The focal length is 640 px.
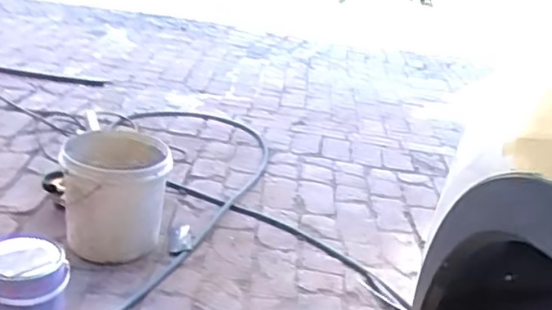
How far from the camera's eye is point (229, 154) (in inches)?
90.24

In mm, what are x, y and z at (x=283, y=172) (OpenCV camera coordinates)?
(25, 58, 2178)

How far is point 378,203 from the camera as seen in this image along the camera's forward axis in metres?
2.052

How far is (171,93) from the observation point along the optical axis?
278.4cm

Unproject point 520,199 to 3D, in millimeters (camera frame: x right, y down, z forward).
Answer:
(221, 40, 576)

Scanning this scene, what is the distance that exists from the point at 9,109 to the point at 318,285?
147.8cm

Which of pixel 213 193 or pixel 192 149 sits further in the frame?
pixel 192 149

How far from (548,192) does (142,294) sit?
1129mm

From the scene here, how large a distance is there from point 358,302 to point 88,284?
0.633m

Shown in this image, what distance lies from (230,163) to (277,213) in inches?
13.98

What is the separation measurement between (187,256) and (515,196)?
1.153 meters

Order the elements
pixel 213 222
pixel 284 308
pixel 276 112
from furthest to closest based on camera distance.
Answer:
pixel 276 112 > pixel 213 222 > pixel 284 308

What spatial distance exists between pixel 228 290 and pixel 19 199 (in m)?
0.698

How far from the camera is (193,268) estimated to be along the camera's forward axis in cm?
159.3

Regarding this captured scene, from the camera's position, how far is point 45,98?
8.565 ft

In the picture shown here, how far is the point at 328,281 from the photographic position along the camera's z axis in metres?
1.609

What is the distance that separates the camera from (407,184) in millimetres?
2181

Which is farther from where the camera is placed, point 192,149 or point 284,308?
point 192,149

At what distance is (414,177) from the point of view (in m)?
2.231

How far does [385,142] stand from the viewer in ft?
8.250

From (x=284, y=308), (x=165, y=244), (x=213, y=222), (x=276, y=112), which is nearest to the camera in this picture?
(x=284, y=308)

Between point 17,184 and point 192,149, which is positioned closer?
point 17,184

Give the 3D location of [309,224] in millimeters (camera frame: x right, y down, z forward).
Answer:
(99, 205, 1895)
